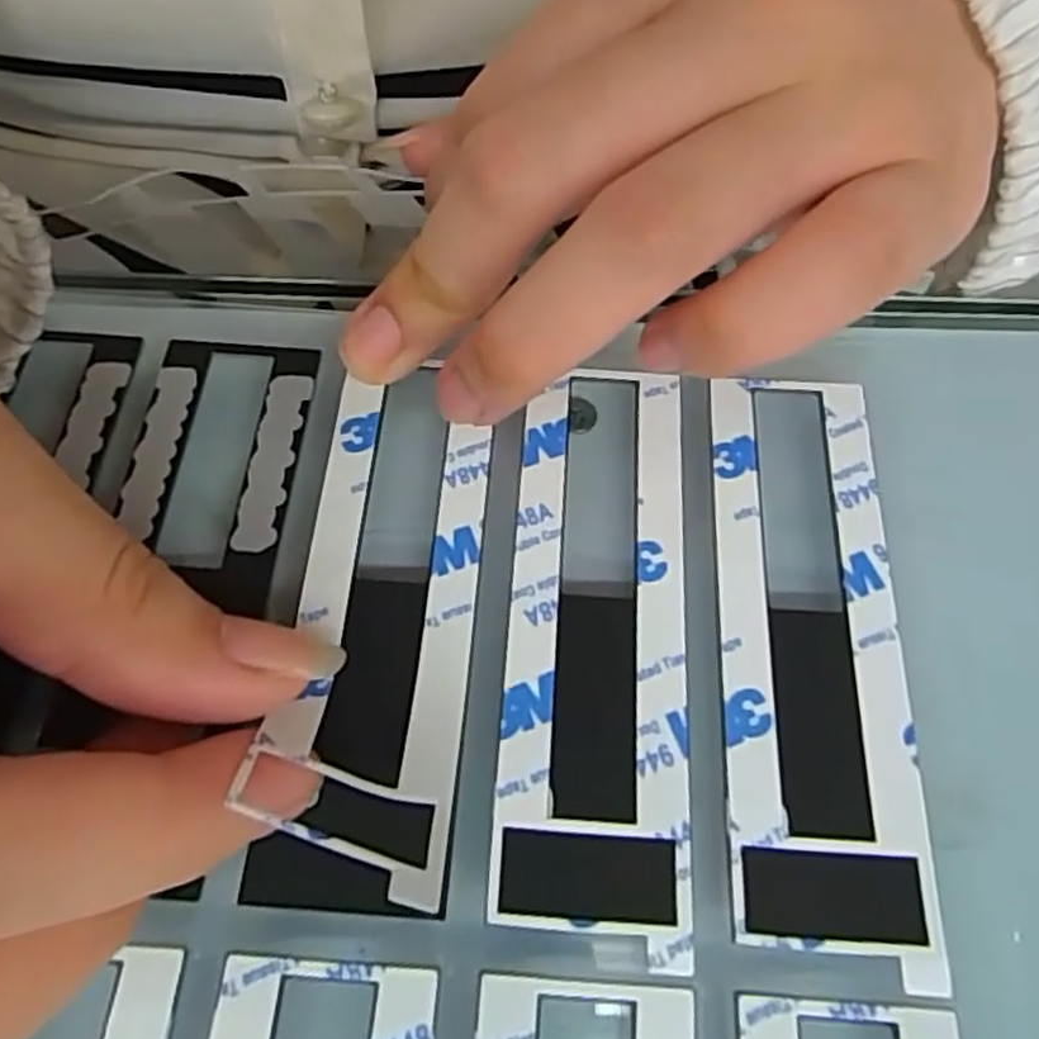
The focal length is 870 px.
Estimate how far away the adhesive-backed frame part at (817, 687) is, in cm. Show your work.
Opposite edges: (762, 380), (840, 952)
True size: about 8.9 cm
Size in the image = sqrt((840 - 762)^2 + (952 - 380)^2) = 577 px
Distance from the camera = focal length * true size / size in the image = 870 * 8.9 / 577 = 13.4 cm
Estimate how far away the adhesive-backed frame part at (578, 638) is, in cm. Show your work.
Opposite edges: (593, 374), (593, 932)
True size: about 8.7 cm
Size in the image = 932 - 374 = 558 px
Distance from the camera = focal length * true size / size in the image = 870 * 8.7 / 558 = 13.6 cm
